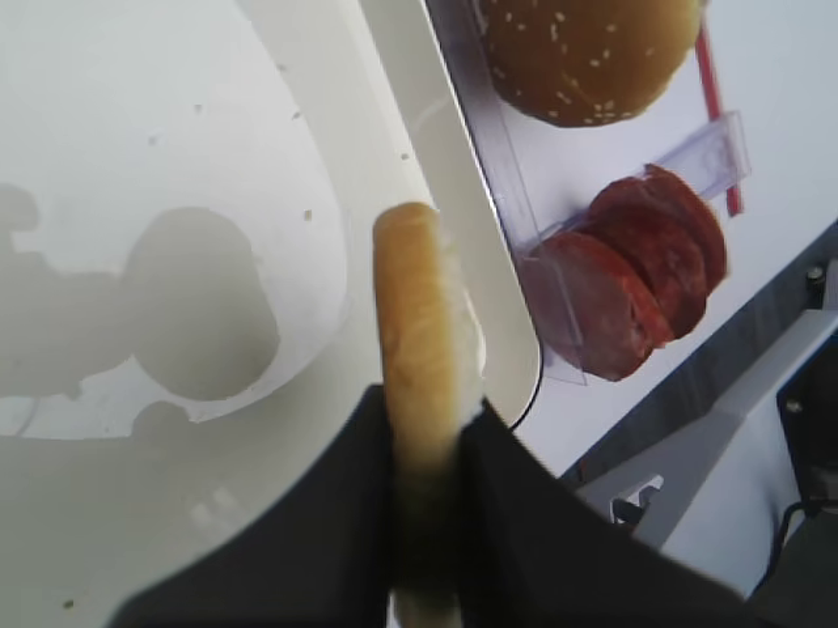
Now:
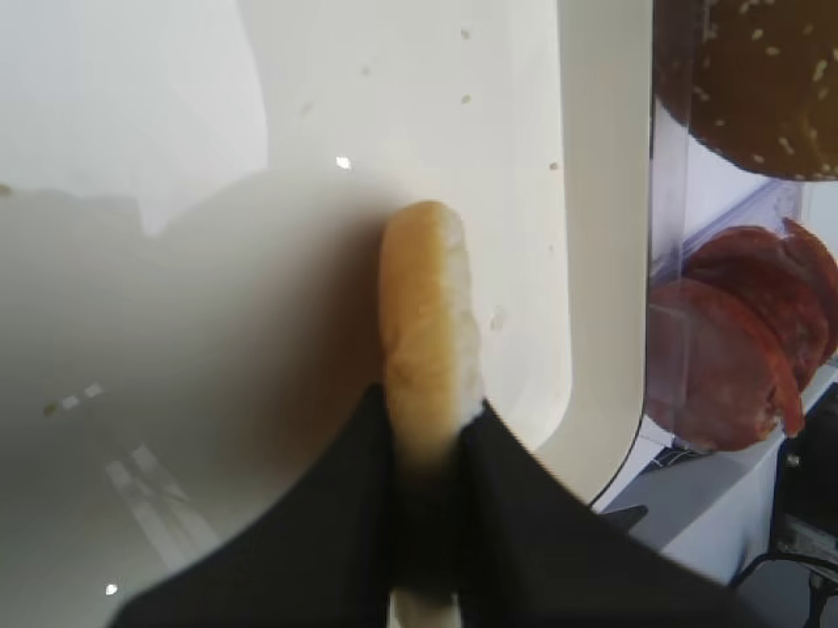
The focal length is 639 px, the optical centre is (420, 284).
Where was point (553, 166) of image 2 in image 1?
[404, 155]
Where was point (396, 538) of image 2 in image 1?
on the gripper
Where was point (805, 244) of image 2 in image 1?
[661, 181]
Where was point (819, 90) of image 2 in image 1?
[561, 47]
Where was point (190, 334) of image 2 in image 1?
[87, 305]
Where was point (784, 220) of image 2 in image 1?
[648, 165]
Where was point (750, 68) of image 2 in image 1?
[515, 44]
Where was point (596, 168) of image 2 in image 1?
[437, 149]
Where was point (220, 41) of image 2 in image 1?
[71, 104]
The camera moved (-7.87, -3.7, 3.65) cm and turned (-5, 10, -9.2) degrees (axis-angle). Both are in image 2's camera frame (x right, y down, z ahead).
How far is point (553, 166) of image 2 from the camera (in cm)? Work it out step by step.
Match in image 1: (404, 155)
Lens distortion: small
With the camera's turn undone = (404, 155) rotated by (5, -10, 9.2) degrees = (316, 83)
Parallax in x = 316 - 553 = -237 px
Pixels from centre = 316 - 420 = -104 px
Depth = (focal length · move right - pixels from centre · move ahead) / parallax = (639 · (-7.87) - (-104) · 3.65) / (-237) = (-5028.93 - (-379.6)) / (-237) = -4649.33 / (-237) = 19.6 cm
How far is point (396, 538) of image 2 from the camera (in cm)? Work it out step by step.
Match in image 1: it moves with the camera, so can't triangulate
Depth ≈ 10.2 cm
